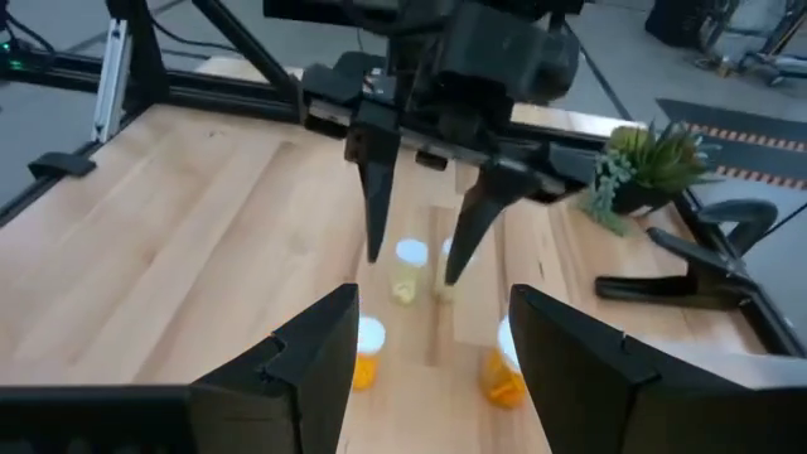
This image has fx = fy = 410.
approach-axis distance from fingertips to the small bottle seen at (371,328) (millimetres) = 136
